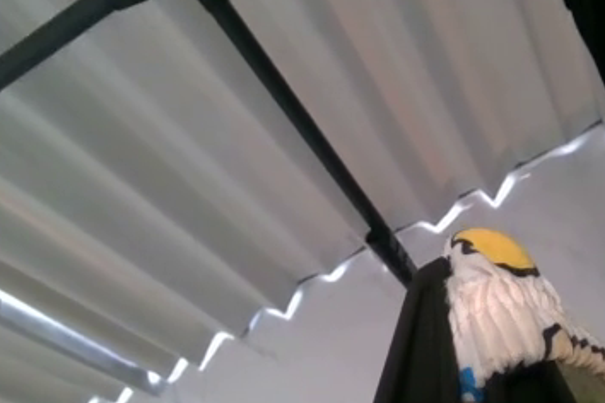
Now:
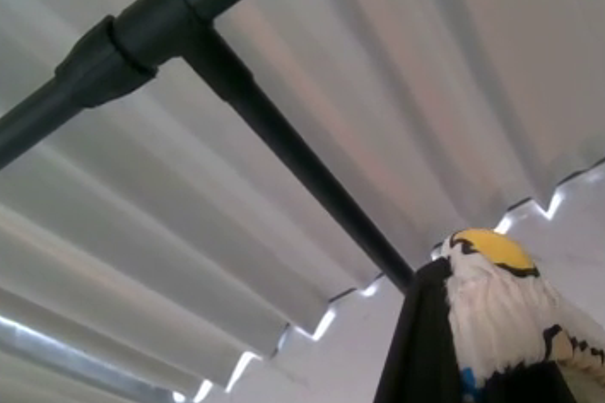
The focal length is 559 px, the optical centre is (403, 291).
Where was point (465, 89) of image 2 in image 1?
[417, 83]
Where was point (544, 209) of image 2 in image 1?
[491, 198]
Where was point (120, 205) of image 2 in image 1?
[107, 180]
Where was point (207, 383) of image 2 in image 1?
[182, 361]
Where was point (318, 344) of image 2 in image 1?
[288, 322]
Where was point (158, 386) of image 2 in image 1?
[134, 366]
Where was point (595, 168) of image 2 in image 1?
[536, 159]
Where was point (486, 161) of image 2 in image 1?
[438, 151]
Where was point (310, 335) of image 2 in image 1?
[281, 314]
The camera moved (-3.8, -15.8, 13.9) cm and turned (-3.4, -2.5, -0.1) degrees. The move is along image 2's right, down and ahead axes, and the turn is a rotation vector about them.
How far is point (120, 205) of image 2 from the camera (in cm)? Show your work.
In image 1: (107, 180)
Lens distortion: small
Without the rotation = (107, 180) rotated by (3.4, 2.5, 0.1) degrees = (134, 147)
Shift in y = 147 - 205 = -58 px
Pixels from centre = 147 - 291 = -144 px
Depth = (focal length · move down - pixels from centre · move ahead) / shift = (559 · (-15.8) - (-144) · 13.9) / (-58) = (-8832.2 - (-2001.6)) / (-58) = -6830.6 / (-58) = 117.8 cm
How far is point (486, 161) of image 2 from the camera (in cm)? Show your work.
In image 1: (438, 151)
Lens distortion: small
Without the rotation = (438, 151) rotated by (3.4, 2.5, 0.1) degrees = (464, 115)
Shift in y = 115 - 161 = -46 px
Pixels from centre = 115 - 291 = -176 px
Depth = (focal length · move down - pixels from centre · move ahead) / shift = (559 · (-15.8) - (-176) · 13.9) / (-46) = (-8832.2 - (-2446.4)) / (-46) = -6385.8 / (-46) = 138.8 cm
